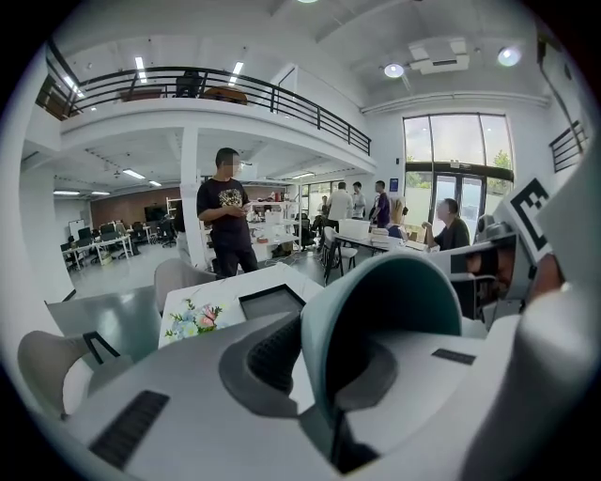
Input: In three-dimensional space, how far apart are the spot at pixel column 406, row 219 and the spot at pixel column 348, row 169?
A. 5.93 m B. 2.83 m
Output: B. 2.83 m
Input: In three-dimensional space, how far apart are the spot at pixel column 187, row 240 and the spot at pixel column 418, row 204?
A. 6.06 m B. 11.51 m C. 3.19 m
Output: A. 6.06 m
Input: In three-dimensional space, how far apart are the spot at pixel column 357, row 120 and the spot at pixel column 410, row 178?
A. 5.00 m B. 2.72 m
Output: B. 2.72 m
